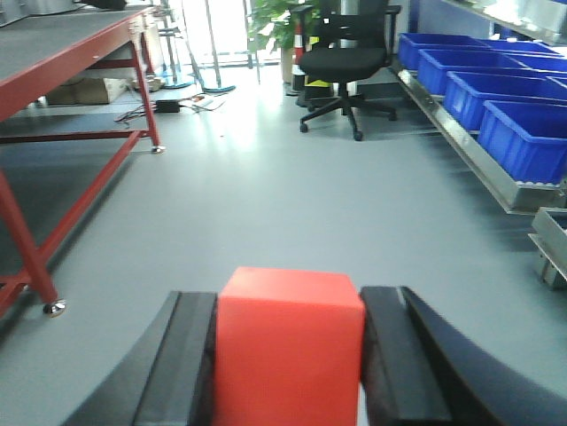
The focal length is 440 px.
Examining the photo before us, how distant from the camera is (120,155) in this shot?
240.0 centimetres

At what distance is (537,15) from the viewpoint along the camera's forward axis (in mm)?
1243

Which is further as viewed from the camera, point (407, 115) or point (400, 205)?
point (407, 115)

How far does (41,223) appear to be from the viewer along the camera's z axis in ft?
6.843

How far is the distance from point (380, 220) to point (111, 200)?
1338 mm

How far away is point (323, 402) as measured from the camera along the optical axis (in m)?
0.095

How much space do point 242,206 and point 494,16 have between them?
1260 mm

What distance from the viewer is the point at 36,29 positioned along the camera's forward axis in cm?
216.3

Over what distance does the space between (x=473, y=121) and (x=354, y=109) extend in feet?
4.550

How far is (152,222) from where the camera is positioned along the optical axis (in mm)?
2018

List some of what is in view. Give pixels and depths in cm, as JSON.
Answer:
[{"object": "magnetic block", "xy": [288, 347], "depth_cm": 9.3}, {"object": "red-framed table", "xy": [53, 62], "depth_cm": 161.5}]

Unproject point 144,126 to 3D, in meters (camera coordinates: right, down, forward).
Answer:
(-0.976, -0.500, 3.115)

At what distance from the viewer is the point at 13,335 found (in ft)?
4.895

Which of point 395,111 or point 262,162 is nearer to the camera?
point 262,162

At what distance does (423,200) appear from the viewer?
202.8 cm

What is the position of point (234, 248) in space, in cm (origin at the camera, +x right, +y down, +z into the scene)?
(-20.0, 21.3, 180.3)

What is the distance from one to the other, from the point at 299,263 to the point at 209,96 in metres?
2.227

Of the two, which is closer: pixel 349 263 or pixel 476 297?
pixel 476 297
